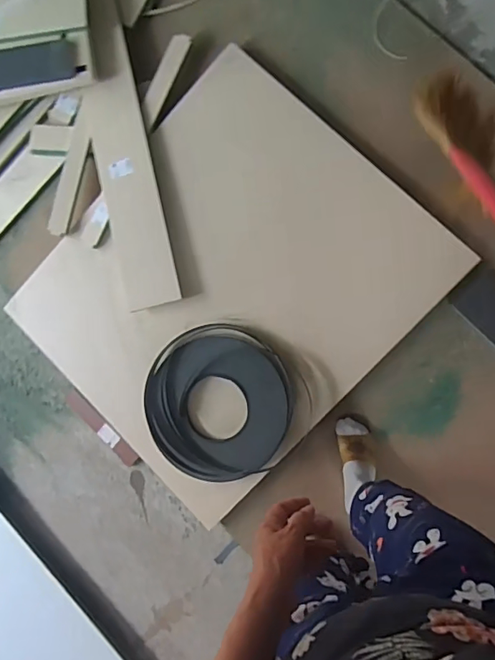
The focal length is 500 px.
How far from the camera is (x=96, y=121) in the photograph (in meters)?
1.180

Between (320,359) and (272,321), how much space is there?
14.3 centimetres

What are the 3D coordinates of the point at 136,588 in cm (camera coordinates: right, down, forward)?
(-28.8, 67.0, 128.6)

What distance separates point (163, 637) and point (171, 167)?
1167 mm

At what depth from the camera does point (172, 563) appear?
1270 millimetres

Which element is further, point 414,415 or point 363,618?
point 414,415

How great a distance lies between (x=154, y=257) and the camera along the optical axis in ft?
3.882

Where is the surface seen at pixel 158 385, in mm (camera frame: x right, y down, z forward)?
(-218, 134, 1210)

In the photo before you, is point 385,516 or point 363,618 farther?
point 385,516

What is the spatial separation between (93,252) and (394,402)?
81.1cm

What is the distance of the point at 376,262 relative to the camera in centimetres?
112.2

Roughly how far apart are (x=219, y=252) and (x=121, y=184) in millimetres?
286

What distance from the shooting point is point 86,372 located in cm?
125.2

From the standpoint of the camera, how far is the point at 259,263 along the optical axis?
3.774ft

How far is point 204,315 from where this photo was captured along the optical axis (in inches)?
46.53

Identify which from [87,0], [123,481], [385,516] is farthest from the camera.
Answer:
[123,481]

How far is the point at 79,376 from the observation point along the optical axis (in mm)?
1262

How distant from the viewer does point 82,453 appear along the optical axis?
4.360 feet

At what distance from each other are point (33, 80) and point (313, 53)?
0.662 metres

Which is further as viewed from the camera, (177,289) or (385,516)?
(177,289)

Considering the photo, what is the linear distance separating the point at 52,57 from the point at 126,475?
1027mm

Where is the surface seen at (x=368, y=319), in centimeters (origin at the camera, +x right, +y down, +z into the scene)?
(28.0, -2.5, 114.7)

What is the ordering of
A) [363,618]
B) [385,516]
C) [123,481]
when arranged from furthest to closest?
1. [123,481]
2. [385,516]
3. [363,618]
